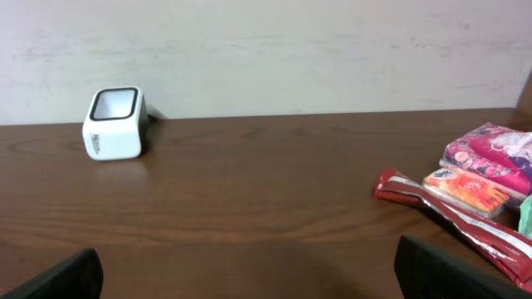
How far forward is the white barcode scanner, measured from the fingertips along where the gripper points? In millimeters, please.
369
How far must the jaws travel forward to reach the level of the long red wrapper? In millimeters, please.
148
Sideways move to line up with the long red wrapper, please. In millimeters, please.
right: 246
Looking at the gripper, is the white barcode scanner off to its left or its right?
left
